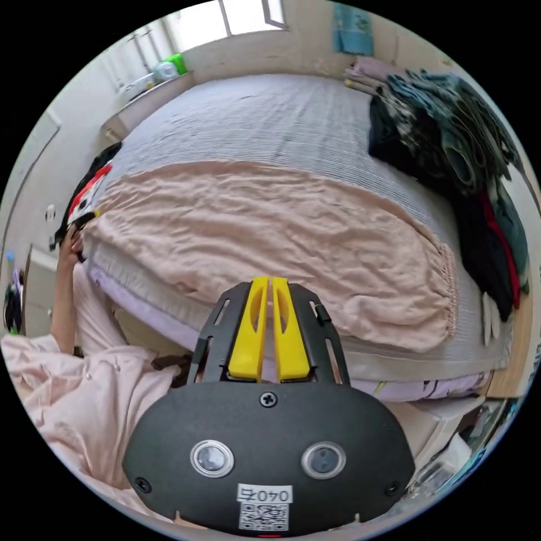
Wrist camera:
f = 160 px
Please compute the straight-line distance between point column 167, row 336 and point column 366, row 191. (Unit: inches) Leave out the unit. 18.1
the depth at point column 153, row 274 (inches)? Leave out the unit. 10.7
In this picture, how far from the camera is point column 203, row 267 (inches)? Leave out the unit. 9.9
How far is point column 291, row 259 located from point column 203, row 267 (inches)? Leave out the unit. 5.7
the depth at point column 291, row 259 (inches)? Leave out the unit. 9.2
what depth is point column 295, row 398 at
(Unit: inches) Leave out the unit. 1.7
